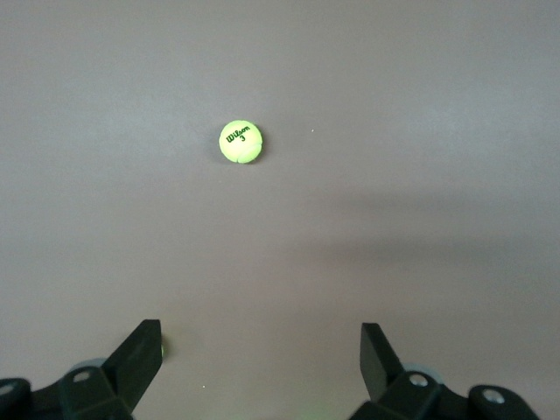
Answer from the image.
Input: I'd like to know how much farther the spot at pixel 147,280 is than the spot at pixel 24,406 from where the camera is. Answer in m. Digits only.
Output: 0.531
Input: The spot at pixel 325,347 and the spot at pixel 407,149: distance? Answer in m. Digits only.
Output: 0.401
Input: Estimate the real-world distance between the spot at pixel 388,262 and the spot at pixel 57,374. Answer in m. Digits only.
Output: 0.675
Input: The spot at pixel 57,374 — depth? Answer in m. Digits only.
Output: 0.658
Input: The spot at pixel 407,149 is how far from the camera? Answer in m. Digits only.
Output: 0.593
